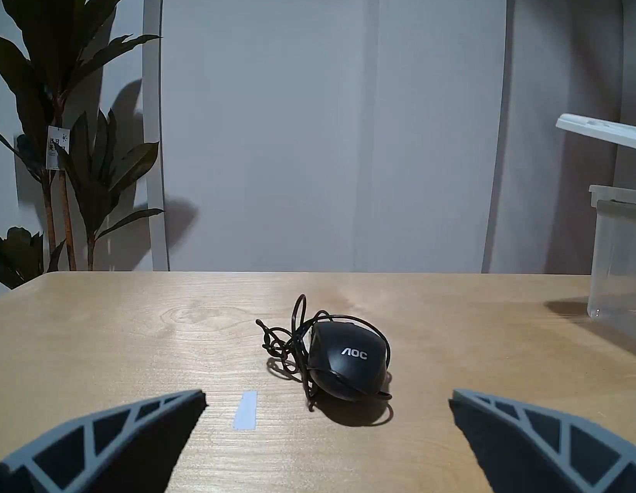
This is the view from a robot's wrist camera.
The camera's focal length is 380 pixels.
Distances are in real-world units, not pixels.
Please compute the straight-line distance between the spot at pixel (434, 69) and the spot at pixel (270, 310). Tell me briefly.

Looks like 125 cm.

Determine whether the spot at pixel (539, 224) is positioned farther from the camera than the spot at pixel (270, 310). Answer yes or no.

Yes

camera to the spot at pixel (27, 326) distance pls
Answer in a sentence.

That's 36 cm.

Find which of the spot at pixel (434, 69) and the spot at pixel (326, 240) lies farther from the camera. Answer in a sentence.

The spot at pixel (326, 240), it's more distant.

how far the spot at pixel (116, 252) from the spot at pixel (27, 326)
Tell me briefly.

Just about 109 cm.

